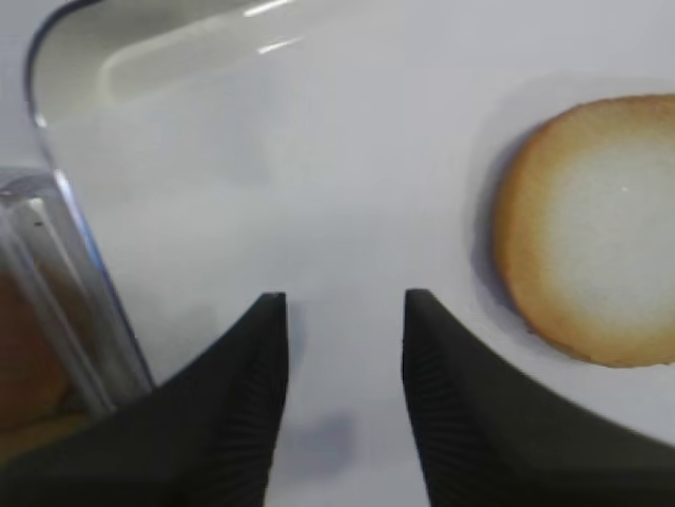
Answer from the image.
Estimate how far pixel (69,160) lies from pixel (145,116) in the physical scene. Answer: About 0.029 metres, straight-line.
How much more depth does pixel (628,383) have than pixel (69,160)? Answer: Depth difference is 0.029 metres.
is pixel (192,74) further away than 0.39 metres from cam
Return a boolean. Answer: false
distance from pixel (319,379) to pixel (192,74)? Answer: Roughly 0.124 metres in a straight line.
